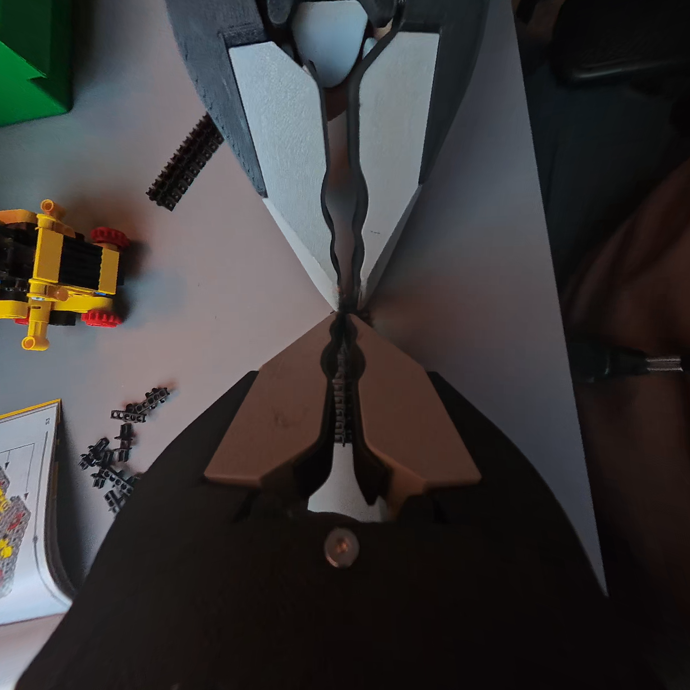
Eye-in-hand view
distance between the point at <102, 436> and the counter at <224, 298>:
10.9 cm
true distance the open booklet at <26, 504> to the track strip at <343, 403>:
18.4 cm
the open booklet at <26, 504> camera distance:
15.9 cm
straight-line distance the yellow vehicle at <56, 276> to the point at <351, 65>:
16.0 cm
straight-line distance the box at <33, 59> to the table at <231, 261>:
15.2 cm
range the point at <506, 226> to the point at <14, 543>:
31.0 cm
